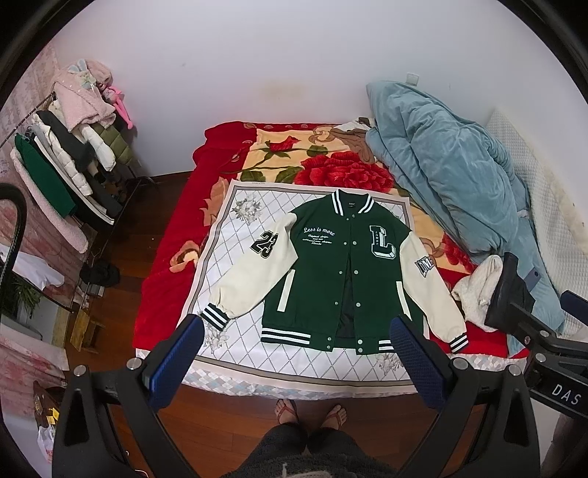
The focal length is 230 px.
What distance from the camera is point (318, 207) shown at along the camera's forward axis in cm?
93.4

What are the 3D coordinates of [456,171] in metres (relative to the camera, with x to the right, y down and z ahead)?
(0.652, -0.309, 0.692)

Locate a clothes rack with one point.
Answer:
(70, 147)

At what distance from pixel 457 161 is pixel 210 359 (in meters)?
1.174

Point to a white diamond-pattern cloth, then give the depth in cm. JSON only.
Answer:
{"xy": [221, 265], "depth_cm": 81.6}

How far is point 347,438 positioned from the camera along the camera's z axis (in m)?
0.574

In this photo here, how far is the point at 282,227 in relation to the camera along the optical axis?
34.33 inches

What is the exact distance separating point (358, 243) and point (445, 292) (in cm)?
40.5

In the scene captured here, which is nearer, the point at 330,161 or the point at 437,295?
the point at 437,295

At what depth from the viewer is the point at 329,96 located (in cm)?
116.1

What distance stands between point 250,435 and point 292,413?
0.272 m

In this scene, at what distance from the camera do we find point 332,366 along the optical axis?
2.032ft

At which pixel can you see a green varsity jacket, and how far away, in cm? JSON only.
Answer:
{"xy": [331, 272], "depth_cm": 78.1}

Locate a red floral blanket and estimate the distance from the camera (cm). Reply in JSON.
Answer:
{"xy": [165, 294], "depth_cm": 74.5}

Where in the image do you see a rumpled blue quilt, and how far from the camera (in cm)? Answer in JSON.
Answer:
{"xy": [448, 177], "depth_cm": 72.2}

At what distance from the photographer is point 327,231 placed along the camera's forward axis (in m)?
0.872

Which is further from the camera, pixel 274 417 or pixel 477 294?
pixel 274 417

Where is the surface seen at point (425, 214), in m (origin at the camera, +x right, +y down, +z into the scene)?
(0.599, -0.153, 0.903)

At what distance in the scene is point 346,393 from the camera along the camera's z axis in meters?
0.602

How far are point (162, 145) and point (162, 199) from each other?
0.479 metres

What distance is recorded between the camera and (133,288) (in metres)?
1.281
